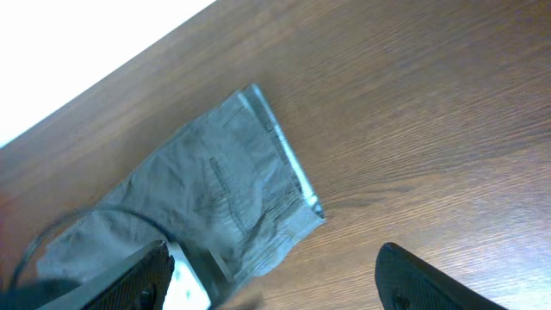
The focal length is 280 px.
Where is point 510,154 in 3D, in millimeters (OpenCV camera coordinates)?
(250, 1, 290)

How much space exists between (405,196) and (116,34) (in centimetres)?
54.2

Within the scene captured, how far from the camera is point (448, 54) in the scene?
1.096 feet

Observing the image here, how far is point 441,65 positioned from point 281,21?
239 mm

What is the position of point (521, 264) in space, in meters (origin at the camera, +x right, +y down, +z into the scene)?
(0.242, 0.108, 0.270)

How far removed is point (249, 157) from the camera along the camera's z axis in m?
0.395

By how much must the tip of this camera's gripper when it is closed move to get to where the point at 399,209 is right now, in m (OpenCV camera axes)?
(0.146, 0.029, 0.226)

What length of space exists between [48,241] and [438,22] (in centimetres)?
76.5

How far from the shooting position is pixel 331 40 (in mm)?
398

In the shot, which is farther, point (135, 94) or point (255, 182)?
point (135, 94)

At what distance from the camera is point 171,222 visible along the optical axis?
1.389 ft

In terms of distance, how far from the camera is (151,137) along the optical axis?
49.7 centimetres

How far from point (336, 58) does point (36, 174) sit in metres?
0.677

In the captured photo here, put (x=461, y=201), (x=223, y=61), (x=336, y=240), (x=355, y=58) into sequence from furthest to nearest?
(x=223, y=61)
(x=355, y=58)
(x=336, y=240)
(x=461, y=201)

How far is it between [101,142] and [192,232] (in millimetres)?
299

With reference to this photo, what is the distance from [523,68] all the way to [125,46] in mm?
614

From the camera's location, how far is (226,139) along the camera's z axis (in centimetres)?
42.2

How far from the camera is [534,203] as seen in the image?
275 mm

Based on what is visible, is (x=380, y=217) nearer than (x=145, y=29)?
Yes

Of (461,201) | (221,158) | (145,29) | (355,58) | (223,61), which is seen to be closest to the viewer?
(461,201)

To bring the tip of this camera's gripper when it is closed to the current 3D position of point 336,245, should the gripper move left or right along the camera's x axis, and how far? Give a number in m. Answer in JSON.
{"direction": "right", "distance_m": 0.077}

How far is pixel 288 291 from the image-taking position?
1.151 ft

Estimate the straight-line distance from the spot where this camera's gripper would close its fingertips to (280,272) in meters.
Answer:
0.290

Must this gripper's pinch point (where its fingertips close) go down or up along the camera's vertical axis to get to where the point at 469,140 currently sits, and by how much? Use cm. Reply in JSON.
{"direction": "up", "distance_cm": 5.0}

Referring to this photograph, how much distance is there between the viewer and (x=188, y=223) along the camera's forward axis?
41.2cm

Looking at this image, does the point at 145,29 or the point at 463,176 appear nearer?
the point at 463,176

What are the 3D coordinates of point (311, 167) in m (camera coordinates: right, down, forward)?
(0.051, 0.018, 0.372)
